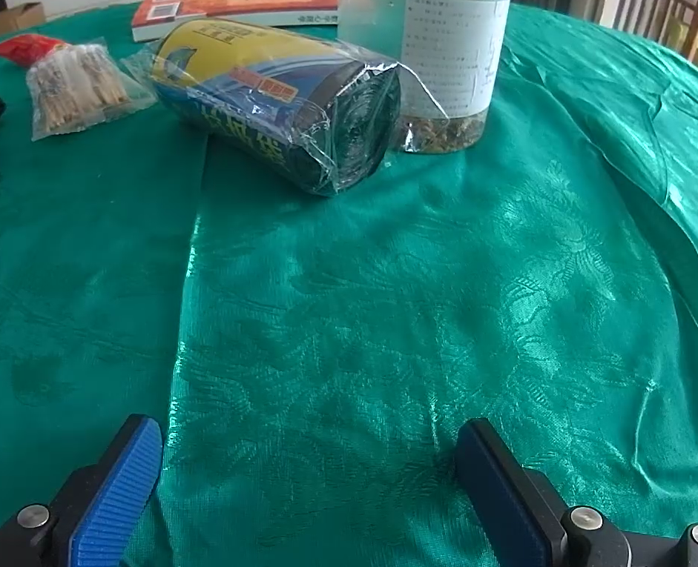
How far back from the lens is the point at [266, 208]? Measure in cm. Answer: 17.7 centimeters
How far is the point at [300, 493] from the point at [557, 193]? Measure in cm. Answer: 17.5 centimeters
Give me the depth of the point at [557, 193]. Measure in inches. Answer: 7.9 inches
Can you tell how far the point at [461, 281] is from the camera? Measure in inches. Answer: 6.2 inches
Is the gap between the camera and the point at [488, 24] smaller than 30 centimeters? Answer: yes
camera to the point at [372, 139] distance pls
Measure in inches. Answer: 7.1 inches
